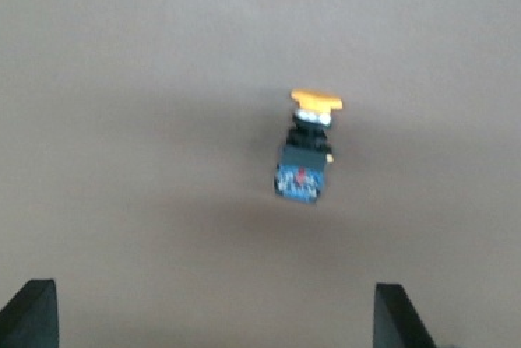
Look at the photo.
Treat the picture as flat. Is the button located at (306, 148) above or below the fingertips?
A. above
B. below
A.
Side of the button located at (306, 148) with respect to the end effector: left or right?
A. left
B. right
B.
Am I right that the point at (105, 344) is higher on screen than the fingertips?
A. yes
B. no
B.
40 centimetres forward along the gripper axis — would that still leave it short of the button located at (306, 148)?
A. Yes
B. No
B.
